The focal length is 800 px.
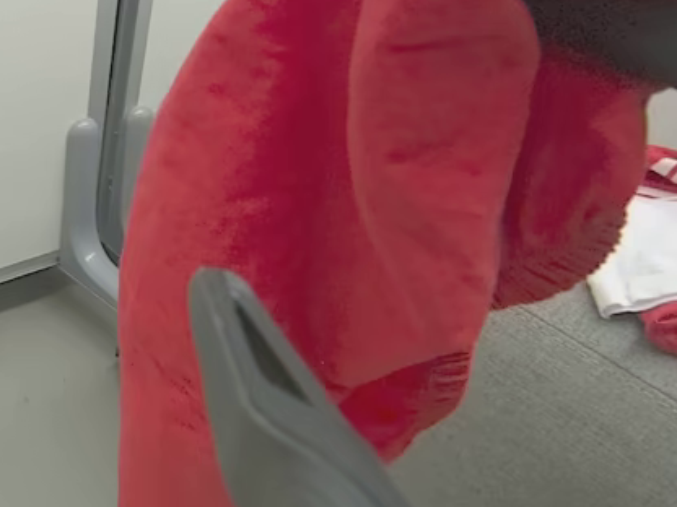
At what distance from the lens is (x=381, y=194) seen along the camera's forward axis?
0.162 metres

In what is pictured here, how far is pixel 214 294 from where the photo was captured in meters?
0.094

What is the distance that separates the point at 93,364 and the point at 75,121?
10.62 inches

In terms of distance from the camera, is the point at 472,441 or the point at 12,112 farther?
the point at 12,112

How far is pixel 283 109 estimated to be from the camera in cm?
17.7

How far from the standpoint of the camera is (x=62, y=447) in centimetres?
73.7

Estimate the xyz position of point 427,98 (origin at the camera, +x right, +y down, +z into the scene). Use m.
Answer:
(0.015, -0.028, 0.153)

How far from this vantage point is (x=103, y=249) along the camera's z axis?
915mm

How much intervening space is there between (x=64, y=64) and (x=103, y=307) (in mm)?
314

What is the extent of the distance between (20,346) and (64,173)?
204 mm

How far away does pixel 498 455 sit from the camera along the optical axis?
47.8 cm

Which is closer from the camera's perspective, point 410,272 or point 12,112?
point 410,272

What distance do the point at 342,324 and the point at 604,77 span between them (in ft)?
0.254

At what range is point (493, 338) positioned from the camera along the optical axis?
0.483 metres

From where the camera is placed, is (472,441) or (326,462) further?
(472,441)

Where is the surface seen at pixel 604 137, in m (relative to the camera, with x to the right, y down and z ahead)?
(0.054, -0.025, 0.195)

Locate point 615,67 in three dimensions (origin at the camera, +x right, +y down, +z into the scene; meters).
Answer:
(0.057, -0.040, 0.196)

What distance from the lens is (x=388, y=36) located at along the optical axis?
145 mm

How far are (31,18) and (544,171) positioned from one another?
634 millimetres

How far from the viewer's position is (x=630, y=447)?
0.445m

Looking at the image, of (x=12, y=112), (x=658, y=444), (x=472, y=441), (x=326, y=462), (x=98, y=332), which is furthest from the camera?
(x=98, y=332)

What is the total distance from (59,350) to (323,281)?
2.397ft

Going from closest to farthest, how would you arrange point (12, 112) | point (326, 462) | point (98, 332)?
point (326, 462)
point (12, 112)
point (98, 332)
